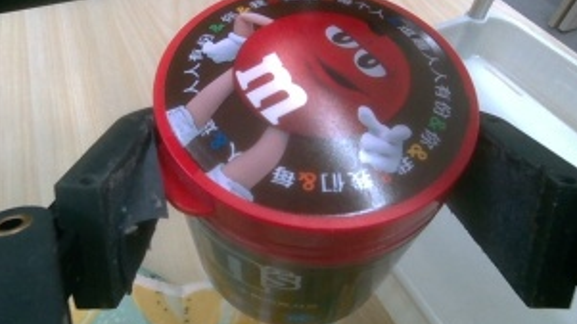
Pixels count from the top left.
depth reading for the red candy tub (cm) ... 8.3
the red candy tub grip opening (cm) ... 6.5
